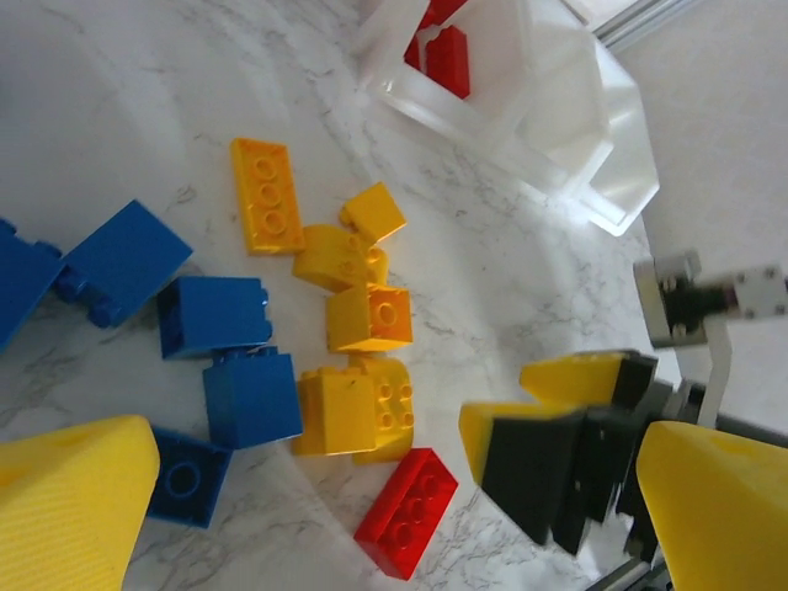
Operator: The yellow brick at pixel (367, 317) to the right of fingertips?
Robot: no
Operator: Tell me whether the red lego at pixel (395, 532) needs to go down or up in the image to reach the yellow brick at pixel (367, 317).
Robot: up
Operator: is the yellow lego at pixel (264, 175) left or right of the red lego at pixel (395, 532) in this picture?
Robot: left
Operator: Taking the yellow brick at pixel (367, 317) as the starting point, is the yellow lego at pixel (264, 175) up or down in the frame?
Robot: up
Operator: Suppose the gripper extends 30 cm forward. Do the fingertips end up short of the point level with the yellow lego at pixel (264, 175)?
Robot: no
